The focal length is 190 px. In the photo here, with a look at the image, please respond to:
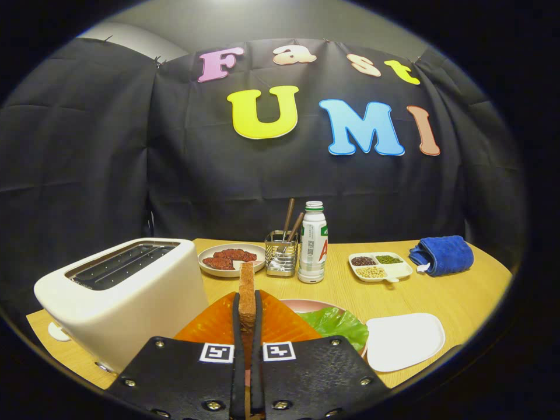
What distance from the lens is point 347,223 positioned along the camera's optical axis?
72.7cm

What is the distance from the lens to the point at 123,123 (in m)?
0.543

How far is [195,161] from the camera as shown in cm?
72.7

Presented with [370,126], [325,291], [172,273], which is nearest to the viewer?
[172,273]

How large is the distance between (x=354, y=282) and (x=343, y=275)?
0.042 metres

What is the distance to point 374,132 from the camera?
2.151 feet

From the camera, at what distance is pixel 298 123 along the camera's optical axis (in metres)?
0.686

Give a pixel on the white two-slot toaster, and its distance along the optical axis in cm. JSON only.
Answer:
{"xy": [127, 294], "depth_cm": 9.2}

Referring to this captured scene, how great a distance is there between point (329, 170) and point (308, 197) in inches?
5.86

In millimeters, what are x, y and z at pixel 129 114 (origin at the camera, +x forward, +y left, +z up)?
(564, 697, 554)

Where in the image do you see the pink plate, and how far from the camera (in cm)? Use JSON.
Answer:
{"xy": [304, 304], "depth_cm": 29.3}

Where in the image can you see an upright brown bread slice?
[247, 291]

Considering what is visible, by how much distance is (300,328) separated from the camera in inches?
3.24

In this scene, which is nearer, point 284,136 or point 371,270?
point 371,270

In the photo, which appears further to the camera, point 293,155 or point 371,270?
point 293,155

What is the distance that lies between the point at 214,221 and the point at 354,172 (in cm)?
62.4

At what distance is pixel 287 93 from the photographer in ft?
2.190

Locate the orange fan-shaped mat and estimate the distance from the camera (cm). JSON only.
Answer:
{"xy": [215, 324], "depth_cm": 8.3}

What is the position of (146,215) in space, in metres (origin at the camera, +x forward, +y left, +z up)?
(0.739, 0.639, -0.030)

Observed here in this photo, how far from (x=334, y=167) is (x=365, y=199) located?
191 mm

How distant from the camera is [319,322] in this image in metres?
0.241
